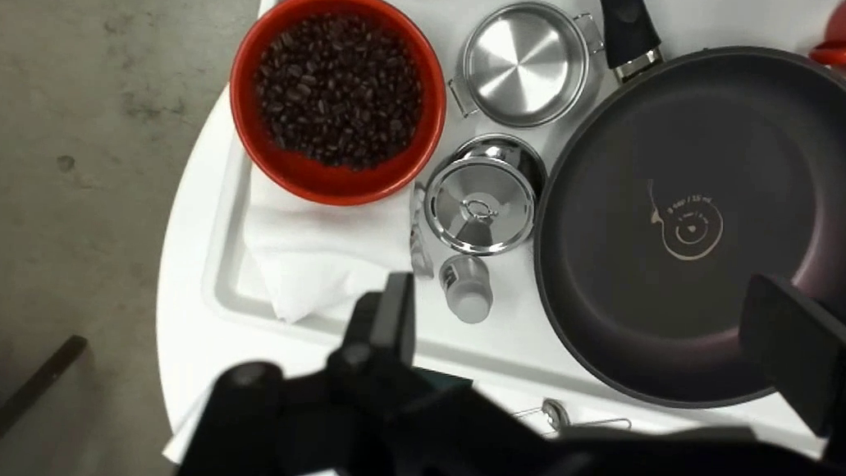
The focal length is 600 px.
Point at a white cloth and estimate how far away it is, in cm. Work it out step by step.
Position in the image: (328, 250)
Opposite edges: (245, 243), (410, 260)
Span in the image = √((410 − 245)² + (260 − 243)²) = 166 px
Real span ≈ 13.7 cm
Distance = focal length × real span / span in the image = 600 × 13.7 / 166 = 49.5 cm
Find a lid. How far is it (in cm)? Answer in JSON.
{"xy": [482, 197], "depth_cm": 52.8}
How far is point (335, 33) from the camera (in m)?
0.471
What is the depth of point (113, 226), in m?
1.293
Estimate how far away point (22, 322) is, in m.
1.345
